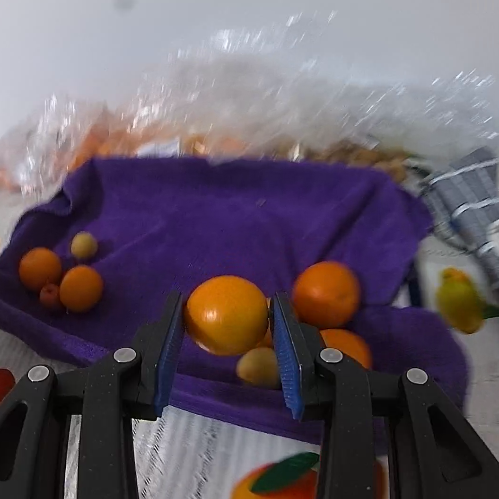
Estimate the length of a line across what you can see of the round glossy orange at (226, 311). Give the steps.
Actual size ≈ 3.1 cm
Opposite edges: (226, 275), (226, 355)
Apparent size = 355 - 275 = 80 px
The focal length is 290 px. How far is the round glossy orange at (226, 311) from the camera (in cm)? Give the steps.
Distance from the camera = focal length * actual size / apparent size = 290 * 3.1 / 80 = 11.2 cm
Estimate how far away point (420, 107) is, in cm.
20.2
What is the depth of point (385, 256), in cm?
18.5
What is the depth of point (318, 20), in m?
0.214
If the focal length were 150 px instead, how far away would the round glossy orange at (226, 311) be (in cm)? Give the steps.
Distance from the camera = focal length * actual size / apparent size = 150 * 3.1 / 80 = 5.8 cm
